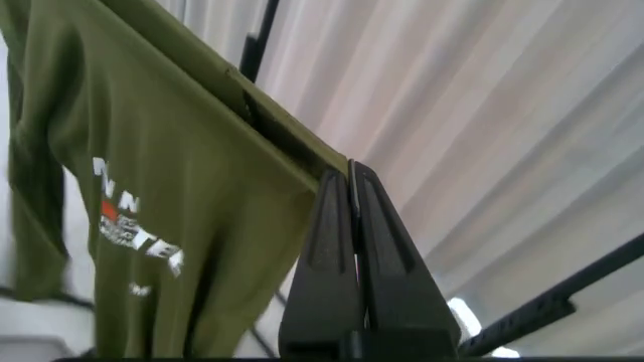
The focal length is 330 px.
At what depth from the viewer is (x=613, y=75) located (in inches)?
32.32

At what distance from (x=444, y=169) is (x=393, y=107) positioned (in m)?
0.30

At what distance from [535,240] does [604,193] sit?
24.0 cm

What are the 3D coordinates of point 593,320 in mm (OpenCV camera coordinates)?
(887, 454, 1037)

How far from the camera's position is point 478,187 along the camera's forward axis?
3.729 feet

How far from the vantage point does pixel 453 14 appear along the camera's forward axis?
102.0 cm

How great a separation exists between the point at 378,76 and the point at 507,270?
867 mm

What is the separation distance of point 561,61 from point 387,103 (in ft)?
1.83

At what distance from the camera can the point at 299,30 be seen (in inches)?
55.59

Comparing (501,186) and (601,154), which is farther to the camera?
(501,186)

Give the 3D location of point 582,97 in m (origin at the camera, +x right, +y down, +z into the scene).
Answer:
(0.716, -0.231, 0.874)

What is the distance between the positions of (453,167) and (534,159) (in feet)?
0.85

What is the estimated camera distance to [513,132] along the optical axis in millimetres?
1019

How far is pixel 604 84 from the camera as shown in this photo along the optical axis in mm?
837

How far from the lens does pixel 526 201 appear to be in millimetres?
1046

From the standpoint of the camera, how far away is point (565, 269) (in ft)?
3.40

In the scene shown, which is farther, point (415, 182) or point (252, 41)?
point (415, 182)

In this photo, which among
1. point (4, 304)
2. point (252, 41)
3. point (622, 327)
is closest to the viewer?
point (252, 41)

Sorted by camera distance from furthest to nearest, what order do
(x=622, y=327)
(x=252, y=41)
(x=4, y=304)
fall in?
1. (x=622, y=327)
2. (x=4, y=304)
3. (x=252, y=41)

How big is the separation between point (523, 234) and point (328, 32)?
1044mm

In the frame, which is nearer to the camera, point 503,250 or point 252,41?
point 252,41

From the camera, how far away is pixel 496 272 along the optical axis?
1179 millimetres

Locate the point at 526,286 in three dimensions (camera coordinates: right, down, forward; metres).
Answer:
(0.731, 0.373, 1.135)
